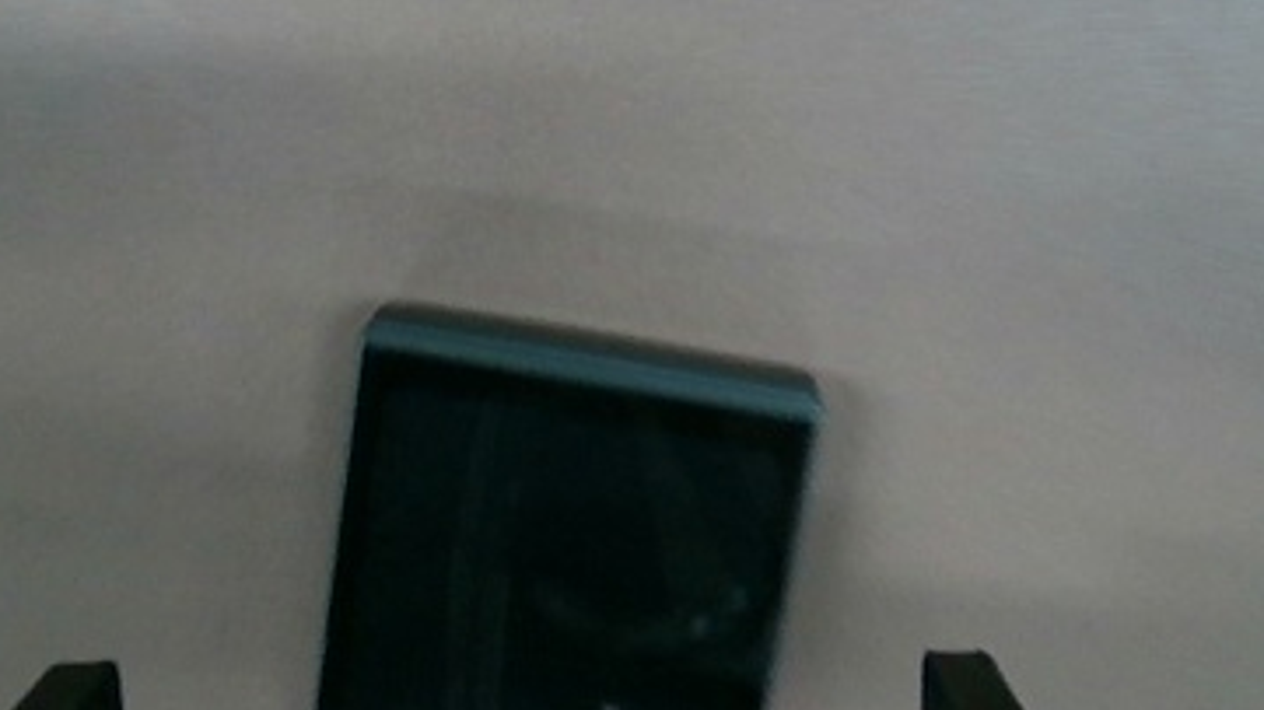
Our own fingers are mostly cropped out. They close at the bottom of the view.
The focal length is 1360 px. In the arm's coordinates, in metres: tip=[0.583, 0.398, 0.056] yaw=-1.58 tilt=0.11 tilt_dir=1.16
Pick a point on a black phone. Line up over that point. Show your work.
Black phone: pixel (572, 589)
Where the gripper would land: (567, 567)
Gap right in the image ≈ 0.001 m
Gap up in the image ≈ -0.004 m
Image right, in the arm's axes = (cos(yaw), sin(yaw)) = (cos(-1.58), sin(-1.58)) = (-0.009, -1.000)
Image up, in the arm's axes = (-sin(yaw), cos(yaw)) = (1.000, -0.009)
Move = gap right × image right + gap up × image up = 0.001 × (-0.009, -1.000) + (-0.004) × (1.000, -0.009) = (-0.004, -0.001) m
Target = tip + move = (0.583, 0.398) + (-0.004, -0.001) = (0.579, 0.397) m
Length of the move = √((-0.004)² + (-0.001)²) = 0.004 m
Lined up before the move (within 0.02 m)? 0.004 < 0.02, so yes
